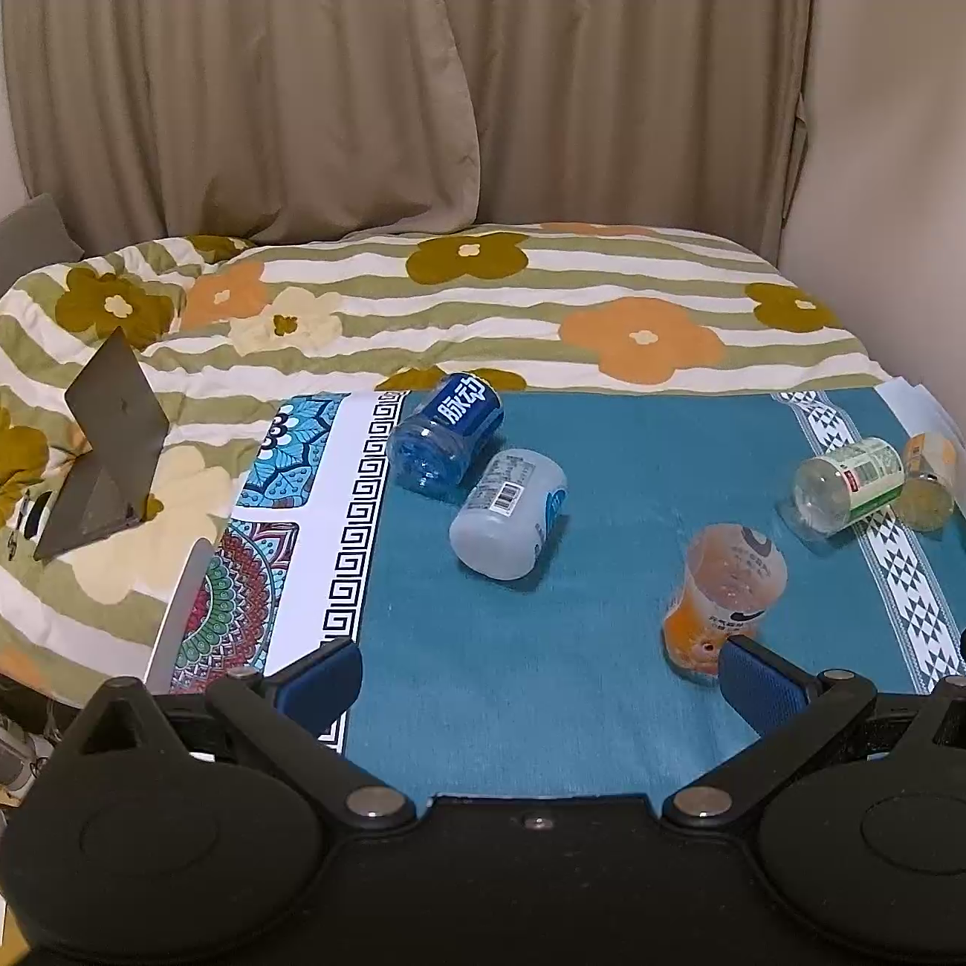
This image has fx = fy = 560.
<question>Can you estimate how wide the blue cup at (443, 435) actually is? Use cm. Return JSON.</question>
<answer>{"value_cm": 6.0}</answer>
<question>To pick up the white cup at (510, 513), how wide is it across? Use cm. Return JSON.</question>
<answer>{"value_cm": 5.8}</answer>
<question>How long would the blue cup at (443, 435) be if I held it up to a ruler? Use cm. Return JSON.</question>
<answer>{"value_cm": 10.5}</answer>
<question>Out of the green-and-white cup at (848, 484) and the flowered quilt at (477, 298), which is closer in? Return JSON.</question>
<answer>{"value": "green-and-white cup"}</answer>
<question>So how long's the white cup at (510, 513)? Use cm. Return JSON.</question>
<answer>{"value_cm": 9.2}</answer>
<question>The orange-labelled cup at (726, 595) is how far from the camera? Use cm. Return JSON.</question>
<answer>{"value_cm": 27.6}</answer>
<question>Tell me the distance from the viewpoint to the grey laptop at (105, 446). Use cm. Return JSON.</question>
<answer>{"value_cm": 56.2}</answer>
